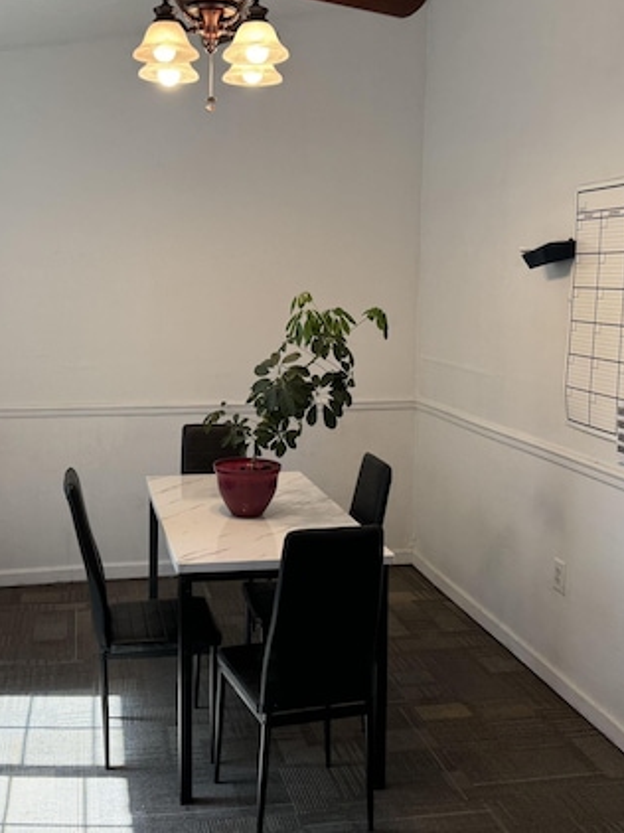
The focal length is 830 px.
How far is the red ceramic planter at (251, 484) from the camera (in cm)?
285.7
